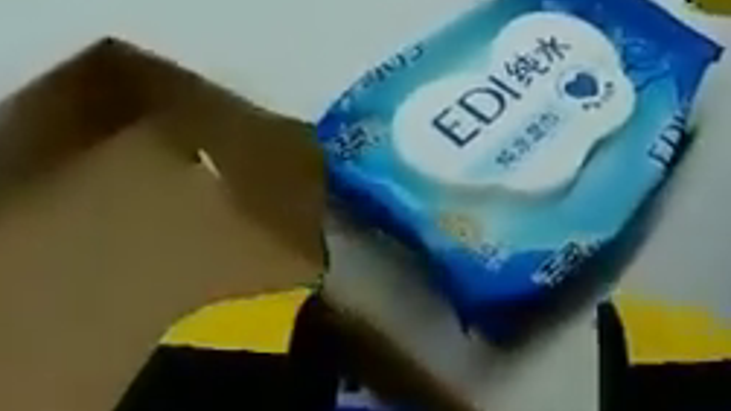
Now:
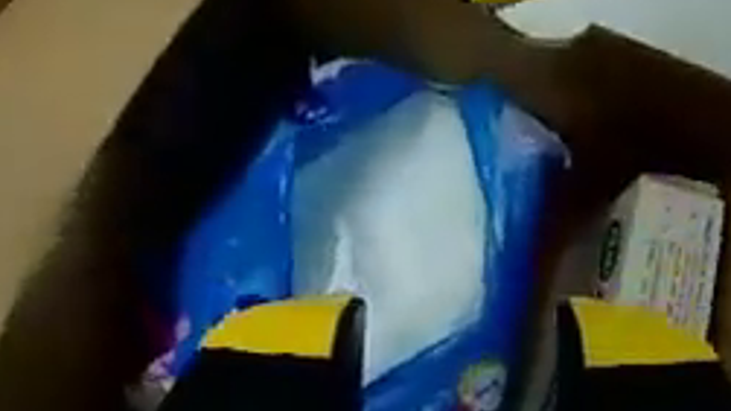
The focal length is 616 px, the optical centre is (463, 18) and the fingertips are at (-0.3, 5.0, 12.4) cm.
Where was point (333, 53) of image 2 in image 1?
[362, 387]
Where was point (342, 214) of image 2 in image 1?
out of view
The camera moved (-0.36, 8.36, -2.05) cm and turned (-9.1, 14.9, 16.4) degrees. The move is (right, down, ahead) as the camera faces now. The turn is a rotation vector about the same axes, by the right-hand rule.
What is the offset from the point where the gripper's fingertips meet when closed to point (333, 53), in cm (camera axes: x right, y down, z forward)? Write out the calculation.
Same point in image 1: (362, 387)
Lens distortion: too large to triangulate
Estimated depth ≈ 18.6 cm
Right of the camera = (x − centre x) × depth / focal length = (333 − 463) × 18.6 / 616 = -3.9 cm
Down from the camera = (y − centre y) × depth / focal length = (53 − 18) × 18.6 / 616 = 1.1 cm
From the fingertips = (right, down, depth) − fingertips = (-3.9, 1.1, 18.6) − (-0.3, 5.0, 12.4) = (-3.6, -3.9, 6.2) cm
Is that point where the fingertips would close? no
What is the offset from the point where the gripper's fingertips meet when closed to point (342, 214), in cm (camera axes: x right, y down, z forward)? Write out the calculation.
Same point in image 1: out of view, so can't triangulate
Estimated depth ≈ 15.6 cm
Right of the camera ≈ -3.2 cm
Down from the camera ≈ 5.2 cm
From the fingertips = (right, down, depth) − fingertips = (-3.2, 5.2, 15.6) − (-0.3, 5.0, 12.4) = (-2.9, 0.2, 3.2) cm
Is that point where the fingertips would close? no
